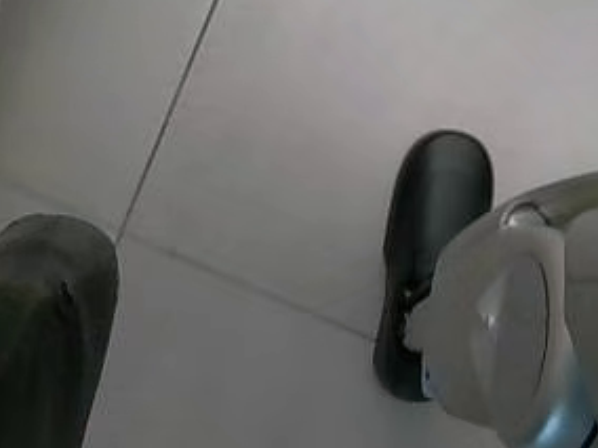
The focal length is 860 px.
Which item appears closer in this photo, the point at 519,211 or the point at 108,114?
the point at 519,211

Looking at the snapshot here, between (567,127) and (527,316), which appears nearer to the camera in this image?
(527,316)

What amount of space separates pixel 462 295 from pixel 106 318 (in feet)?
0.877

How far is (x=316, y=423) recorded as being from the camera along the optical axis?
65.0 centimetres

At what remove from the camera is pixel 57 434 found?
0.080 metres

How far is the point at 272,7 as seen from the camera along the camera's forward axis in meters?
0.600

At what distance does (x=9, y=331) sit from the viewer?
71 mm

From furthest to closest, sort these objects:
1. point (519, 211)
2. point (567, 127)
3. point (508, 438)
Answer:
point (567, 127) > point (519, 211) > point (508, 438)

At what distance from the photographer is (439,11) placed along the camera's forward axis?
1.948 feet

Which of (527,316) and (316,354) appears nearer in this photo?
(527,316)

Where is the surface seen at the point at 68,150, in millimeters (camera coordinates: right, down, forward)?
(-166, -53, 623)

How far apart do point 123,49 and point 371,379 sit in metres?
0.301

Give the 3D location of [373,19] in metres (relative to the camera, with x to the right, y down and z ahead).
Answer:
(0.052, -0.143, 0.598)

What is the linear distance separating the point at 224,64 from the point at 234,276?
15.5 cm

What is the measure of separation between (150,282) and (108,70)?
0.518 ft

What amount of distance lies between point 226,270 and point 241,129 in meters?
0.105

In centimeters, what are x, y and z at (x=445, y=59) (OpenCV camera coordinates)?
(10.3, -11.5, 59.8)

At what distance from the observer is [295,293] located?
63.5 centimetres

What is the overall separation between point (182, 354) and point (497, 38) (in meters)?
0.325

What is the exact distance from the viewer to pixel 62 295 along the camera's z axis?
0.081m

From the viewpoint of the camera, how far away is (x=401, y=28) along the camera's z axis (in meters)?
0.598

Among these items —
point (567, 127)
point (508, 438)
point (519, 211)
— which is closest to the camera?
point (508, 438)

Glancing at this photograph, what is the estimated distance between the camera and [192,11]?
0.604 metres
